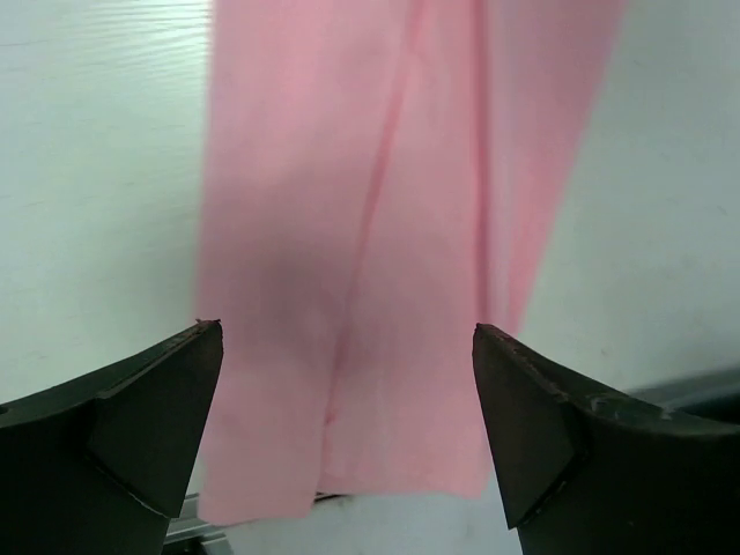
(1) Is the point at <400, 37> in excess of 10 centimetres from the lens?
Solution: Yes
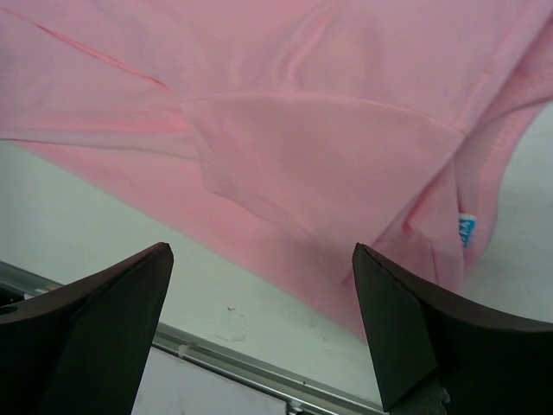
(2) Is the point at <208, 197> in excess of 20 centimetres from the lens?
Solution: Yes
